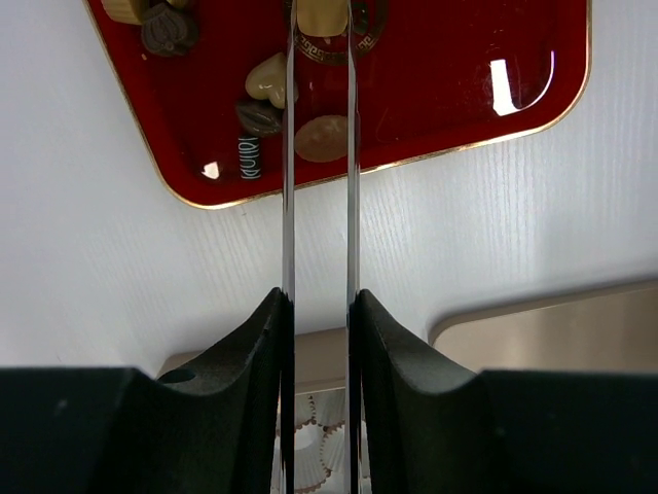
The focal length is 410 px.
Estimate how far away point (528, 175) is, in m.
0.246
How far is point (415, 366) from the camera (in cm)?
7.9
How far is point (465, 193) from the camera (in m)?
0.253
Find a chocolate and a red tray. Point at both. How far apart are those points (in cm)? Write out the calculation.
Chocolate: at (170, 31), depth: about 20.5 cm
Red tray: at (435, 64), depth: about 22.2 cm
Difference in the image plane: about 14.1 cm
Depth difference = 22.2 - 20.5 = 1.7 cm
Distance = sqrt(difference in the image plane^2 + depth difference^2) = sqrt(14.1^2 + 1.7^2) = 14.2 cm
